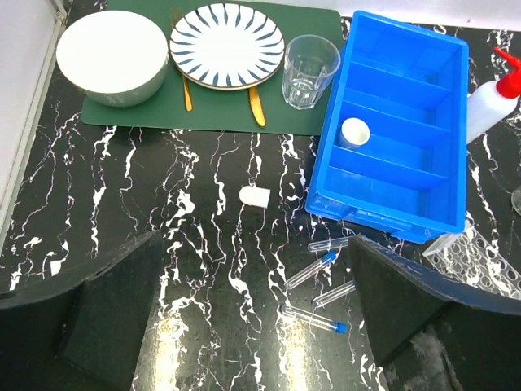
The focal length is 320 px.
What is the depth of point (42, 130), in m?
0.487
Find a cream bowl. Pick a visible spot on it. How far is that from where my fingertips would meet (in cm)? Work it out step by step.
Where the fingertips would meet: at (257, 239), depth ≈ 14.9 cm
Cream bowl: at (112, 53), depth ≈ 50.8 cm
Ahead = object depth - fingertip depth = 50.8 - 14.9 = 35.9 cm
Right of the fingertips ≈ -23.9 cm
Down from the fingertips ≈ -25.4 cm
Total distance = √(ahead² + right² + down²) = √(35.9² + (-23.9)² + (-25.4)²) = 50.1 cm
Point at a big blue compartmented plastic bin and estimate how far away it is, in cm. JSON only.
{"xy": [391, 213], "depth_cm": 40.2}
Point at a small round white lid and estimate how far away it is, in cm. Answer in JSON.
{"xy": [355, 131], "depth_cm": 48.6}
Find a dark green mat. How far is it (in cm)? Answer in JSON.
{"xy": [219, 109], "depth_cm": 52.9}
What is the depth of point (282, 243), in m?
0.460
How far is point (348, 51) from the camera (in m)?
0.487
